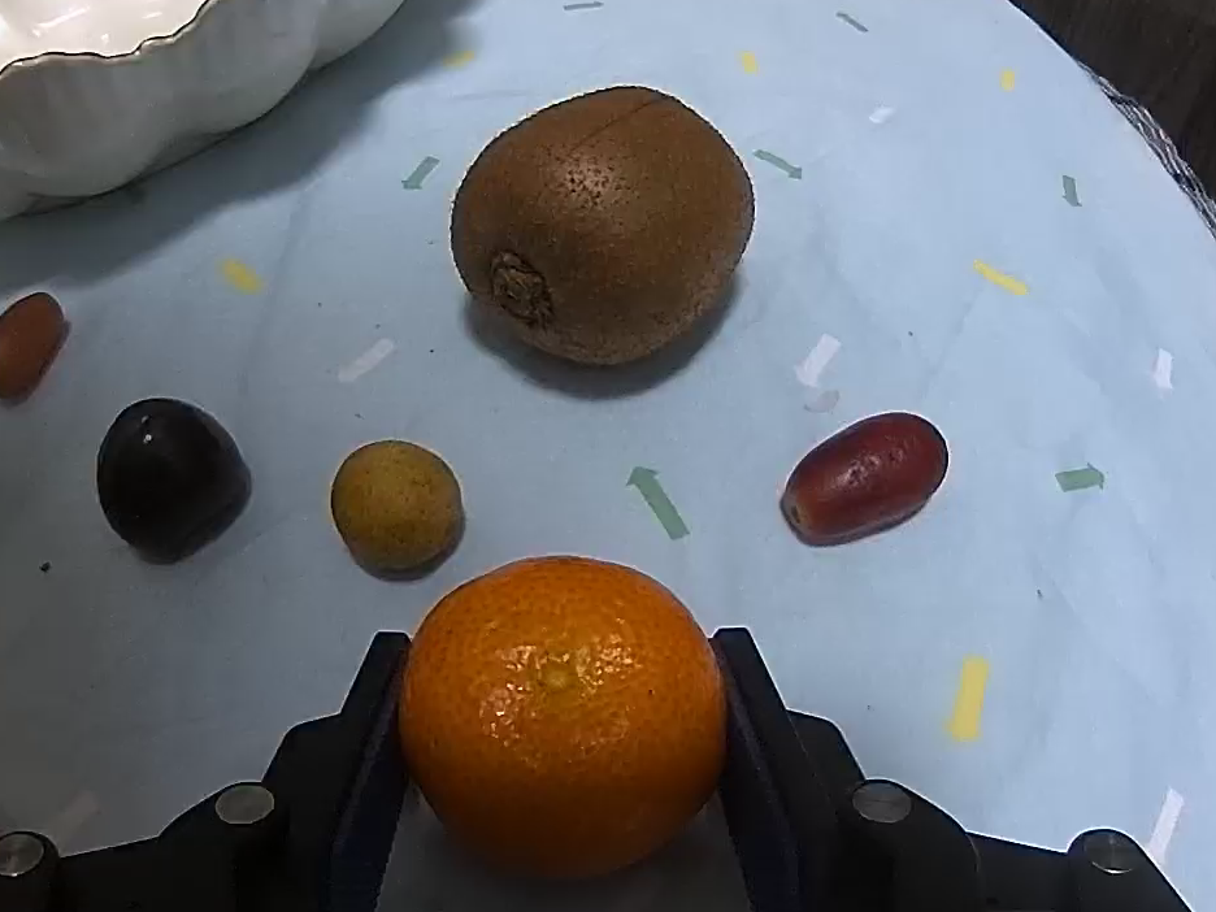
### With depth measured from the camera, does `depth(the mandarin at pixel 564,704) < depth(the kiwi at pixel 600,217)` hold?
Yes

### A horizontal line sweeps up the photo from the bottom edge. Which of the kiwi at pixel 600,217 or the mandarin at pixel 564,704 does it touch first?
The mandarin

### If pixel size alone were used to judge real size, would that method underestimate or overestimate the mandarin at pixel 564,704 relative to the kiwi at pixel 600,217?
Overestimate

